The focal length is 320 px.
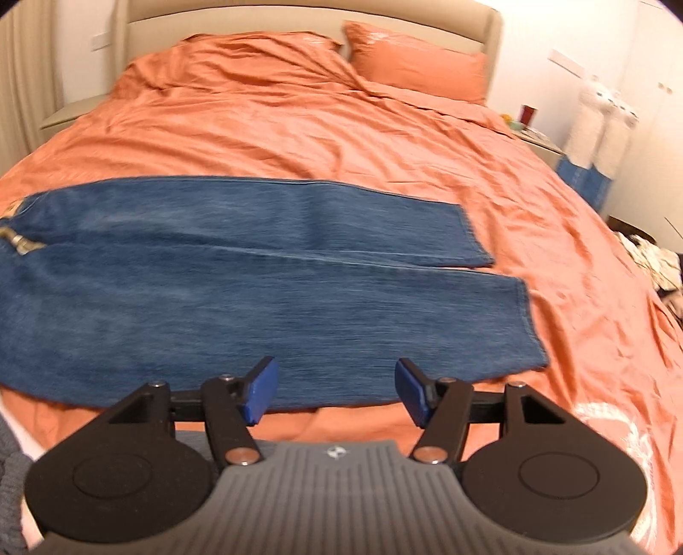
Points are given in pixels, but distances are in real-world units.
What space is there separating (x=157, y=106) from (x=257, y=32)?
645 millimetres

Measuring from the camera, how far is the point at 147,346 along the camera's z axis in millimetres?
290

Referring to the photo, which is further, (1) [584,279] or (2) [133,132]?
(2) [133,132]

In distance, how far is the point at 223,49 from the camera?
0.896 meters

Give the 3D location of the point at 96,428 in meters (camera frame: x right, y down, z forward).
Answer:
(-0.059, 0.034, 0.054)

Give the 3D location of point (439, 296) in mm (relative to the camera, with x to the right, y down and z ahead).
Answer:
(126, 11, 389)

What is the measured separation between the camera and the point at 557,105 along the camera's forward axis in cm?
140.2

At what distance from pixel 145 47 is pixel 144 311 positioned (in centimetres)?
153.0

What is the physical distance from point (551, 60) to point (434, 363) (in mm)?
2060

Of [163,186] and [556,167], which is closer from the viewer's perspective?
[163,186]

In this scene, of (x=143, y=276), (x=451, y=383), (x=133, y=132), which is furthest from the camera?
(x=133, y=132)

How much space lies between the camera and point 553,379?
318 millimetres

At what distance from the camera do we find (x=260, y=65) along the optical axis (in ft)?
3.016

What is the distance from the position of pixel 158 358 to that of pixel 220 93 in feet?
3.026

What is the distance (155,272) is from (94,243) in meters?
0.135

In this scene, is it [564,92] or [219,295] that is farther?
[564,92]

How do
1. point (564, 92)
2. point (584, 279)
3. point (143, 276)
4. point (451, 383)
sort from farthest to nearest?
point (564, 92) → point (584, 279) → point (143, 276) → point (451, 383)

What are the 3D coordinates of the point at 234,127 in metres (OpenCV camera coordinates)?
(-0.255, -0.387, 0.668)

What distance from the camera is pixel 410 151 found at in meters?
0.669

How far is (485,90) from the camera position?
3.808ft

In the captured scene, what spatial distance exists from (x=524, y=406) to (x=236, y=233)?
41.4cm

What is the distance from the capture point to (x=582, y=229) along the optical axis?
560mm

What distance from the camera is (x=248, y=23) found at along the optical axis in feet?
3.330
